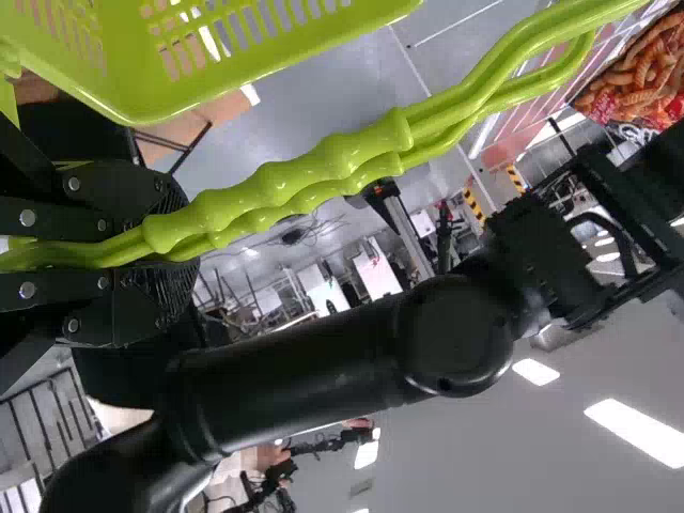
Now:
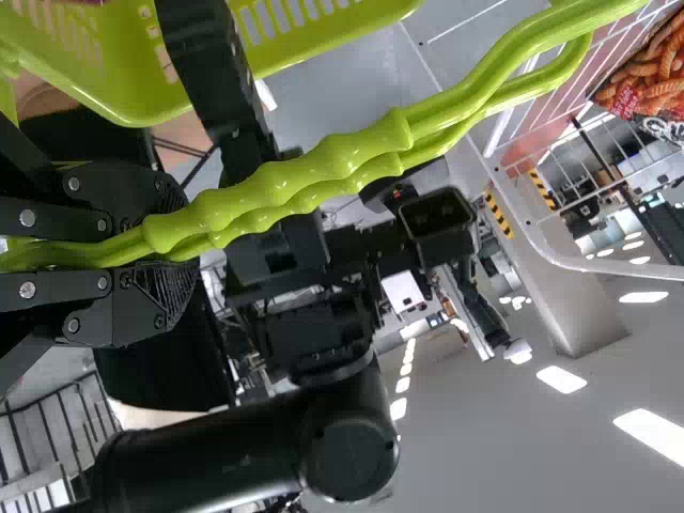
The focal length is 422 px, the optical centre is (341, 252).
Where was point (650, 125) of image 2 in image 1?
[625, 131]
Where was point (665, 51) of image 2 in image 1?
[640, 63]
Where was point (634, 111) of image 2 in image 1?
[611, 118]
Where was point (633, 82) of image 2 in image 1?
[610, 90]
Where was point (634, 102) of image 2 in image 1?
[611, 109]
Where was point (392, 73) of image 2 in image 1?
[375, 69]
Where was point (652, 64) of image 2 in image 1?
[628, 74]
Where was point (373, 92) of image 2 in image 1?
[356, 88]
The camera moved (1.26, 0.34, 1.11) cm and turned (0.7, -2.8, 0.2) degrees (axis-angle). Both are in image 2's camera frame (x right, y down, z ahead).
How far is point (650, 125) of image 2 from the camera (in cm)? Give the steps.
In image 1: (625, 131)
Lens distortion: small
Corrected for the turn = (625, 131) rotated by (-0.7, 2.8, -0.2) degrees = (654, 131)
Disparity in y = 131 - 125 = 6 px, too small to triangulate
Depth ≈ 42.4 cm
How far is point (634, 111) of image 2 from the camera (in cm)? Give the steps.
In image 1: (611, 118)
Lens distortion: small
Corrected for the turn = (611, 118) rotated by (-0.7, 2.8, -0.2) degrees = (639, 118)
Disparity in y = 118 - 111 = 7 px, too small to triangulate
Depth ≈ 42.4 cm
